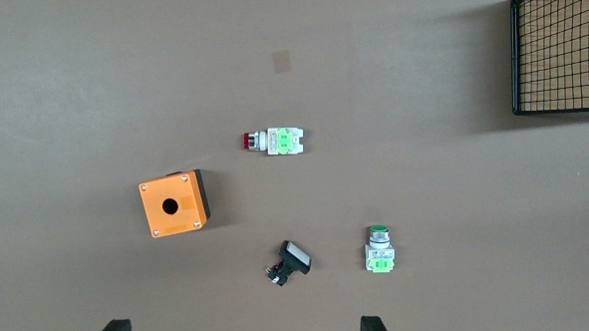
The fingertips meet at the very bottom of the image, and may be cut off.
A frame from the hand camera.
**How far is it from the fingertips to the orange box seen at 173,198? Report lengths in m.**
0.37 meters

